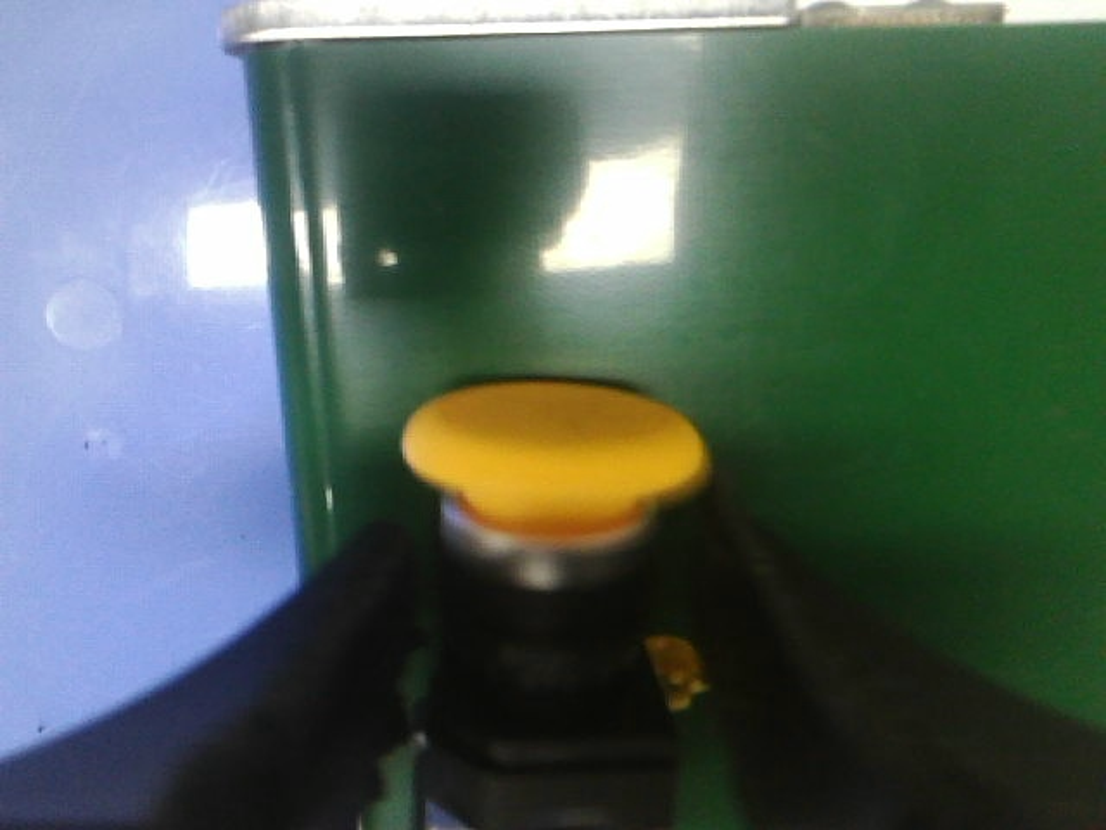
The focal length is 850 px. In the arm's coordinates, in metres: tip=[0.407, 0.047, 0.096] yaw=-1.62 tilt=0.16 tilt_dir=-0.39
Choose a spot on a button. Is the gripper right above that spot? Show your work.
Button: pixel (553, 453)
Going straight down, the gripper lands at: (551, 623)
Gap right in the image ≈ -0.001 m
Gap up in the image ≈ 0.028 m
Image right, in the arm's axes = (cos(yaw), sin(yaw)) = (cos(-1.62), sin(-1.62)) = (-0.049, -0.999)
Image up, in the arm's axes = (-sin(yaw), cos(yaw)) = (0.999, -0.049)
Move = gap right × image right + gap up × image up = -0.001 × (-0.049, -0.999) + 0.028 × (0.999, -0.049) = (0.028, 0.000) m
New position = tip + move = (0.407, 0.047) + (0.028, 0.000) = (0.435, 0.047) m
Distance to move = √(0.028² + 0.000²) = 0.028 m
Lined up (within 0.02 m)? 0.028 ≥ 0.02, so no
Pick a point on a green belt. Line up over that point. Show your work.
Green belt: pixel (830, 344)
Going straight down, the gripper lands at: (551, 623)
Gap right in the image ≈ 0.039 m
Gap up in the image ≈ 0.038 m
Image right, in the arm's axes = (cos(yaw), sin(yaw)) = (cos(-1.62), sin(-1.62)) = (-0.049, -0.999)
Image up, in the arm's axes = (-sin(yaw), cos(yaw)) = (0.999, -0.049)
Move = gap right × image right + gap up × image up = 0.039 × (-0.049, -0.999) + 0.038 × (0.999, -0.049) = (0.036, -0.041) m
New position = tip + move = (0.407, 0.047) + (0.036, -0.041) = (0.443, 0.006) m
Distance to move = √(0.036² + (-0.041)²) = 0.055 m
Lined up already (within 0.02 m)? 0.055 ≥ 0.02, so no
